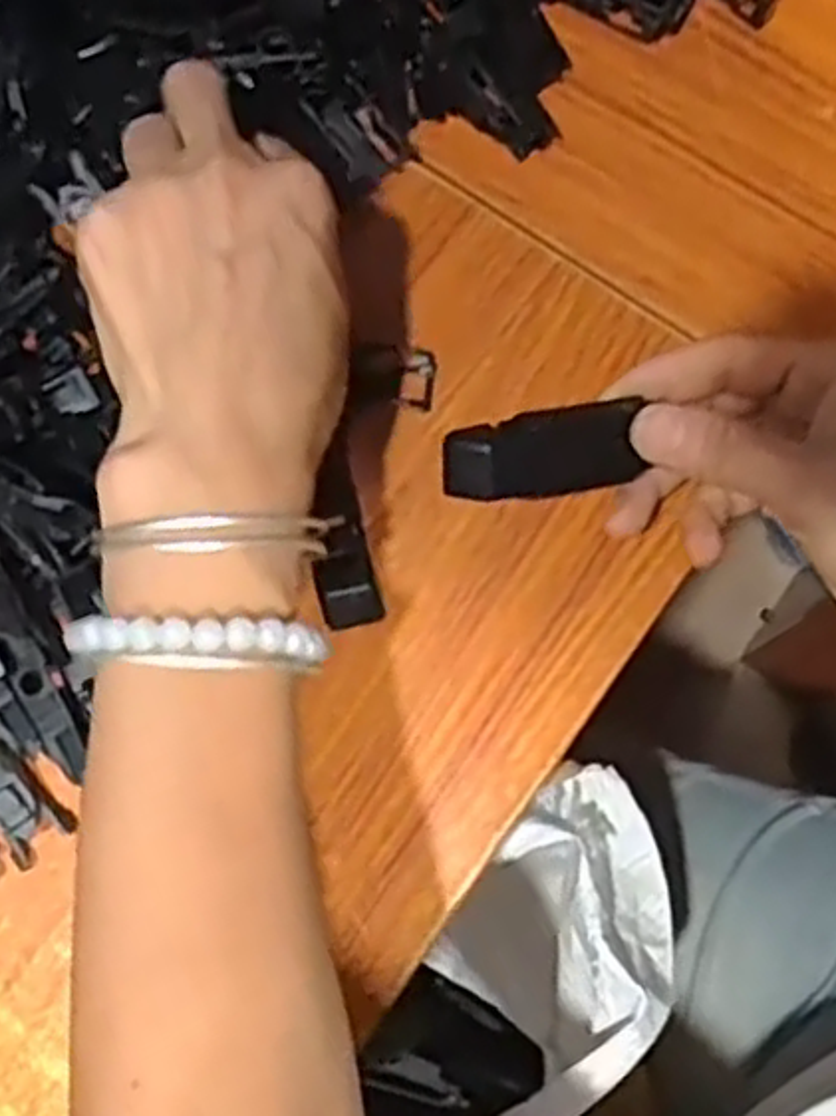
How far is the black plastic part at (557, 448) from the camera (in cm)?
33.1
